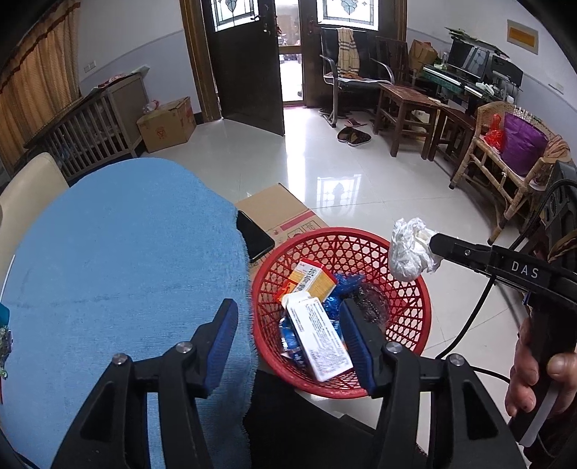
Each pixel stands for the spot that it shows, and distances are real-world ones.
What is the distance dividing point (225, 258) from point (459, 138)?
2.244 metres

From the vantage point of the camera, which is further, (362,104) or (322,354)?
(362,104)

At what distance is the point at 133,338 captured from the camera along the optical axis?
192 millimetres

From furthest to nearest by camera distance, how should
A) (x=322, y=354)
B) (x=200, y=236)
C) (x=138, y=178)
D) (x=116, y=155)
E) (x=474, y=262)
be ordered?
1. (x=116, y=155)
2. (x=138, y=178)
3. (x=200, y=236)
4. (x=322, y=354)
5. (x=474, y=262)

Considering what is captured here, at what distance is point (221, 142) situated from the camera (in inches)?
70.77

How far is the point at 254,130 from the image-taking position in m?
1.895

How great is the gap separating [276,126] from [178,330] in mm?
1836

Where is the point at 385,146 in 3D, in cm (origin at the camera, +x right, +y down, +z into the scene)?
(78.3, -71.7, 161.6)

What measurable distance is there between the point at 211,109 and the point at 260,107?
2.372 feet

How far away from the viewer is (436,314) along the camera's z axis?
2.475 ft

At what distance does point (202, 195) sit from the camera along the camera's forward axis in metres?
0.338

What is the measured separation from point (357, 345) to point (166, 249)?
0.269 metres

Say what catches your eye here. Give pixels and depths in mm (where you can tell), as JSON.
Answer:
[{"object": "round red plastic mesh basket", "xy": [404, 288]}, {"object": "brown cardboard box", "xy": [276, 211], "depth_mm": 556}, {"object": "tiled floor", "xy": [324, 170], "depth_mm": 1410}, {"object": "orange-and-white box", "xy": [313, 281], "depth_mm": 311}, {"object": "black phone", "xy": [252, 235], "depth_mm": 496}, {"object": "white printed medicine carton", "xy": [319, 333], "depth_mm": 249}]

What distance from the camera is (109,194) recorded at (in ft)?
1.255

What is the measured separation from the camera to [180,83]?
5.769ft

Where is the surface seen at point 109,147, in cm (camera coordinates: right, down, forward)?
(-165.1, -83.6, 149.0)

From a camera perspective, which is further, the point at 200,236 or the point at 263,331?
the point at 200,236

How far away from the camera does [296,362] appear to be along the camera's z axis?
24.2 cm
